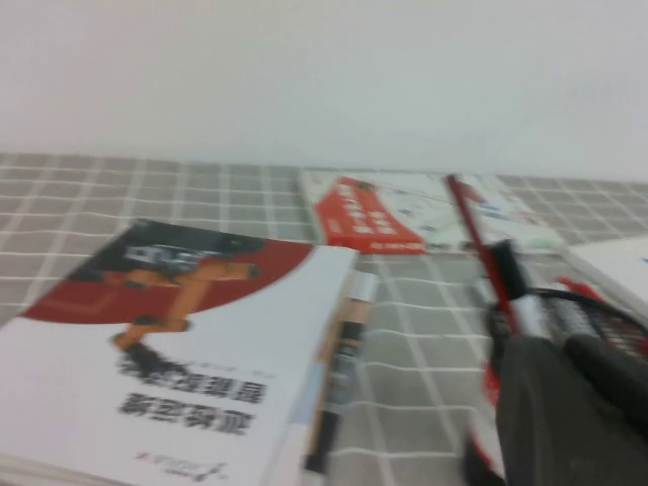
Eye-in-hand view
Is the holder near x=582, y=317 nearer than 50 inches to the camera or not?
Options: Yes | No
Yes

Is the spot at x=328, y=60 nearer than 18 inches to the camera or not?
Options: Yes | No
No

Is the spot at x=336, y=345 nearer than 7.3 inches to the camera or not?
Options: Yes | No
No

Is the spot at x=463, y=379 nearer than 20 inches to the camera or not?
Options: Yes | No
Yes

